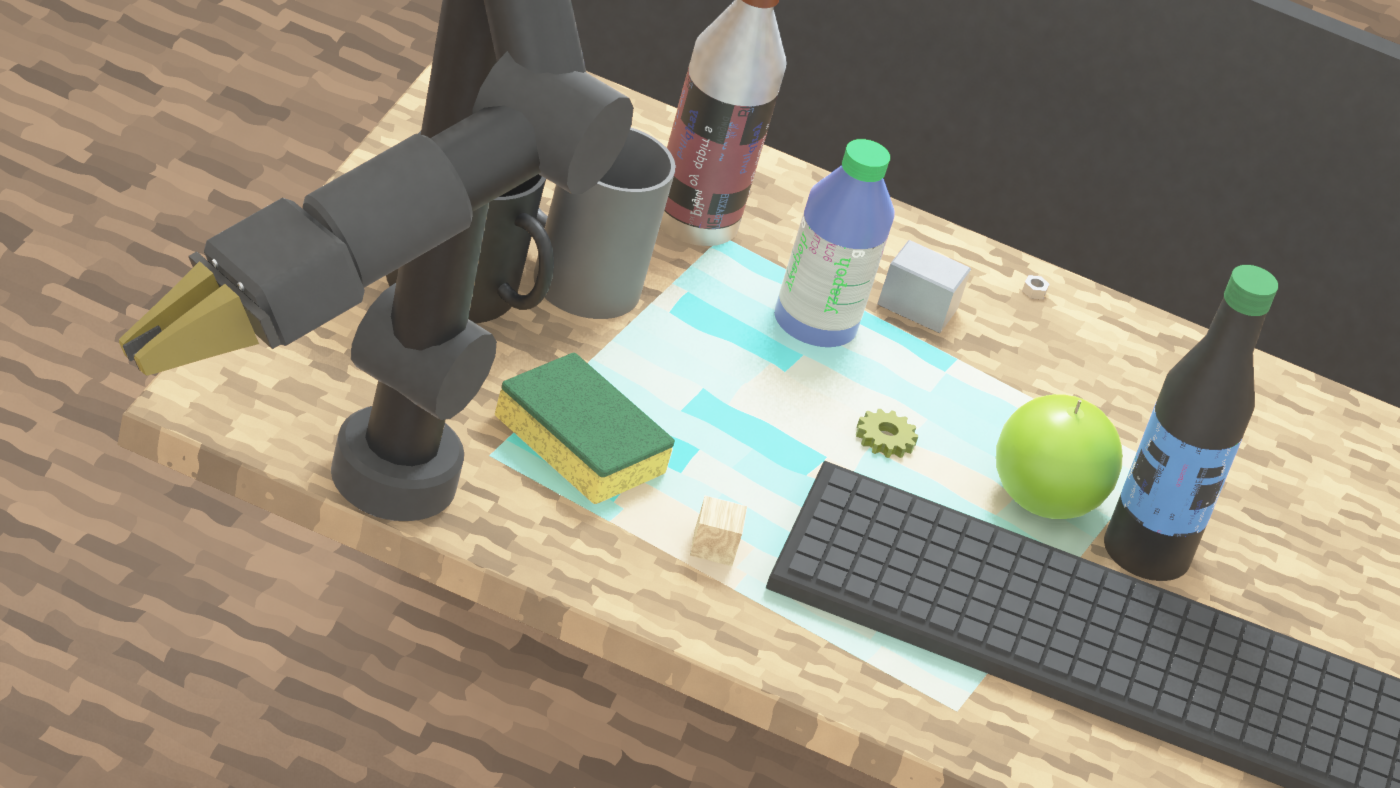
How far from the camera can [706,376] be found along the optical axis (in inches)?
104.00

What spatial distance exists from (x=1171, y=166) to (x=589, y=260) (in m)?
0.567

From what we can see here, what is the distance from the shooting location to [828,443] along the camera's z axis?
261.6cm

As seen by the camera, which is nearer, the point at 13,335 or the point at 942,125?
the point at 942,125

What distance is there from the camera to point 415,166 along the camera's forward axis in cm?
211.8

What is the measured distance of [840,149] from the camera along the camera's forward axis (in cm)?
308.9

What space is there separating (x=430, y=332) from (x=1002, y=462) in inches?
16.66

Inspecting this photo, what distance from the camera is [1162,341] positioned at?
2790 mm

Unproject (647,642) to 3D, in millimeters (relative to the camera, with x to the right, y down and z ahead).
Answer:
(-32, 153, 2428)

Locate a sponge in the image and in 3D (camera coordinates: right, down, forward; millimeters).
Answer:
(584, 427), at (-74, 21, 2524)

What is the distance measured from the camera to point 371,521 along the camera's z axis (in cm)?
245.6

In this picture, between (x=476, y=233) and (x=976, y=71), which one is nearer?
(x=476, y=233)

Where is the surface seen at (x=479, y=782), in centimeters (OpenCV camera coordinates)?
(-18.4, 32.4, 327.9)

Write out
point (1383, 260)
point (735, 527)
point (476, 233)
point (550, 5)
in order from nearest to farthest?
point (550, 5) < point (476, 233) < point (735, 527) < point (1383, 260)

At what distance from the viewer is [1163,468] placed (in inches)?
99.62

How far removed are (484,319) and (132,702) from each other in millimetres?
771

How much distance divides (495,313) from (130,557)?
0.859 meters

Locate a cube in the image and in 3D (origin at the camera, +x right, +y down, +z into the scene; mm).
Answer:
(718, 530), at (12, 86, 2482)

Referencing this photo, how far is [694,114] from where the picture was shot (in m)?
2.694
